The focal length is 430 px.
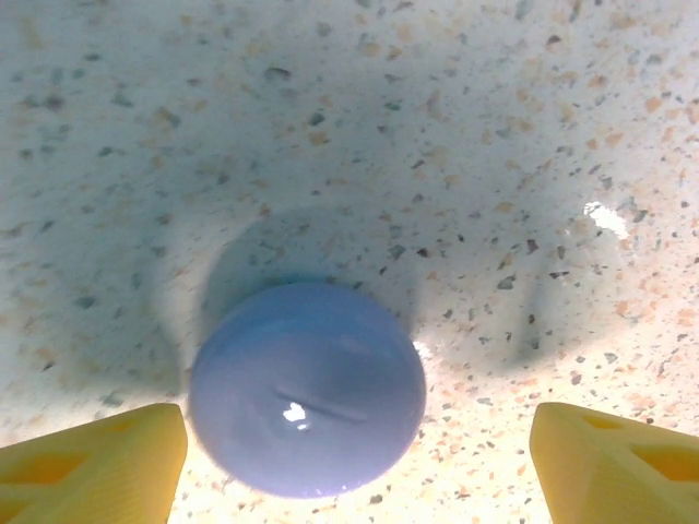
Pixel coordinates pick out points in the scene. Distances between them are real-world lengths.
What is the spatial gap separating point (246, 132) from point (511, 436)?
9.9 centimetres

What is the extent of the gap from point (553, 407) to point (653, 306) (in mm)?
40

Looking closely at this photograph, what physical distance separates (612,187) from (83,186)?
108 millimetres

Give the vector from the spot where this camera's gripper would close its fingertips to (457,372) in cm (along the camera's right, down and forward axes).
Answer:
(2.5, -0.9, 1.2)

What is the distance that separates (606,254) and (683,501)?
5.4 centimetres

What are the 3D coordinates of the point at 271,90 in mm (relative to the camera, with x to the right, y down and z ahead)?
(-15, -33, 80)

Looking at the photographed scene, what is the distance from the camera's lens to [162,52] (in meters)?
0.08

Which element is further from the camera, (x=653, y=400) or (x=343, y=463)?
(x=653, y=400)

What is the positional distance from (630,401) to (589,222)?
5.3cm

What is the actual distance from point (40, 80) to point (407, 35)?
67 millimetres

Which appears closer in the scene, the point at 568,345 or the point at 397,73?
the point at 397,73

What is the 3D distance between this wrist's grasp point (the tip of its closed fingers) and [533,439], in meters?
0.04

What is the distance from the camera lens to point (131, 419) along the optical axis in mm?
81

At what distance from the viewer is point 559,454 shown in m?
0.08

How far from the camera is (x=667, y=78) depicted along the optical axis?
8.2 cm

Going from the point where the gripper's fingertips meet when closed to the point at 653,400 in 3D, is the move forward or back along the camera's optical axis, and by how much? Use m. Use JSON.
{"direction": "forward", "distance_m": 0.018}

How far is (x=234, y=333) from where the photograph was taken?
79 millimetres

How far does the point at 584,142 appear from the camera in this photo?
8.6 centimetres

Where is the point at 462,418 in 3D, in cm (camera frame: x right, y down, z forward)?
(2.9, 3.9, 11.0)

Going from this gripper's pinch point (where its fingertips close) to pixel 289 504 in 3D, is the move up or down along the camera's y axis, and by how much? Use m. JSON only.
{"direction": "down", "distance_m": 0.031}

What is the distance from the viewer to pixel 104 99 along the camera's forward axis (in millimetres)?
79

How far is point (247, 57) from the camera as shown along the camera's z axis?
7.7cm

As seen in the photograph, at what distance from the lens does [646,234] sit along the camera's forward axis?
0.309 feet

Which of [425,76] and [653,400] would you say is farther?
[653,400]

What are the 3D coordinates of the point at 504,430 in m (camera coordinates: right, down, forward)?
(0.040, 0.043, 0.112)
